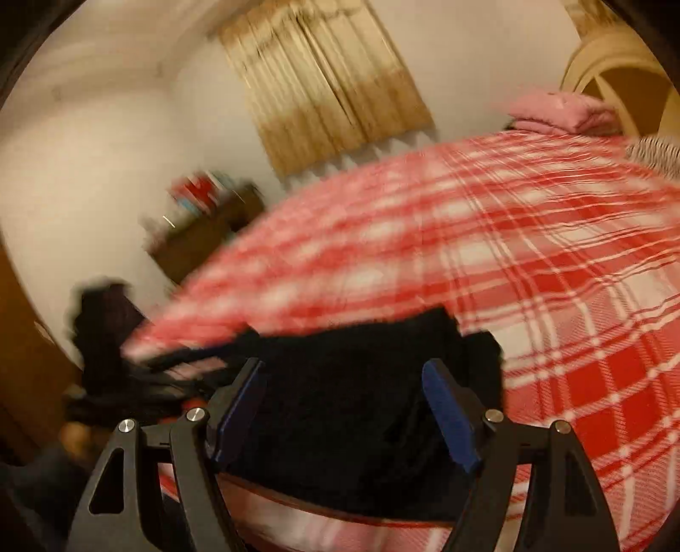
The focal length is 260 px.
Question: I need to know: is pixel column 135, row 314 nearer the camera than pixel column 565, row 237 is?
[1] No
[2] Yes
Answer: 1

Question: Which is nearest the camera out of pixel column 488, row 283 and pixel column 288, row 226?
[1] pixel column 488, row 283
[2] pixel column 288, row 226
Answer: 1

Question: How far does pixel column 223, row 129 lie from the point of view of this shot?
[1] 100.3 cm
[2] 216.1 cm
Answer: 2

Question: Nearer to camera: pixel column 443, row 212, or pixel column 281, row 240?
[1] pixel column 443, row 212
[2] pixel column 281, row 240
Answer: 1

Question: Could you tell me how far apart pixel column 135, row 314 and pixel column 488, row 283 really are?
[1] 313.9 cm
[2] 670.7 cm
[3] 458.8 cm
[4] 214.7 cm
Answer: 4

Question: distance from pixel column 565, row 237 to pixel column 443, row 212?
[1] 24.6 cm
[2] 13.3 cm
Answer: 1

